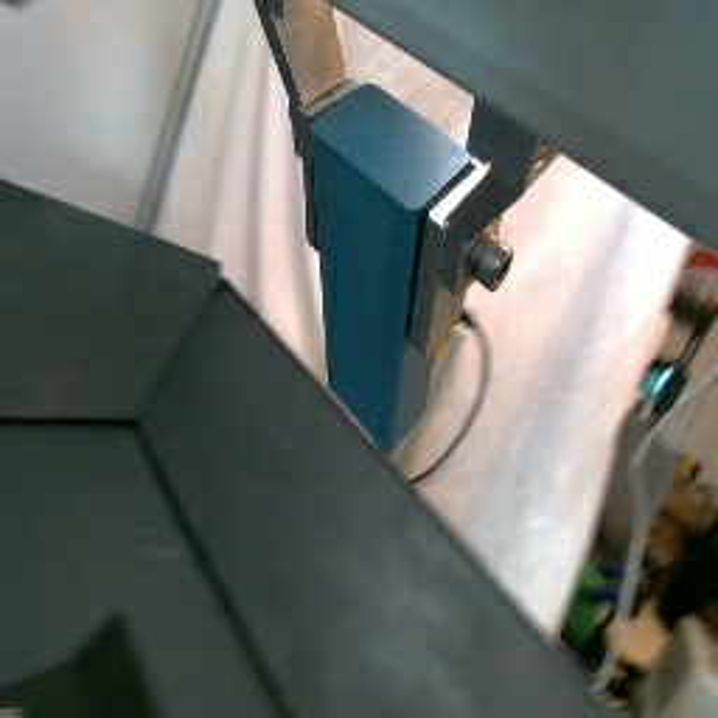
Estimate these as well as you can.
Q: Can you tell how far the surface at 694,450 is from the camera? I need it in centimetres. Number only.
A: 416.9
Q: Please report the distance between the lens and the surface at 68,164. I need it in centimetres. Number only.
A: 88.5
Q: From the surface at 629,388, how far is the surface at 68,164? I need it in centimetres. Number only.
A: 101.4
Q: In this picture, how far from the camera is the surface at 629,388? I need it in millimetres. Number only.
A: 410
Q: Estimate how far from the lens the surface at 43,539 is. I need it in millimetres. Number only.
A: 399
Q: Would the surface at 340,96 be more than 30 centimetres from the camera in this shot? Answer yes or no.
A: No.
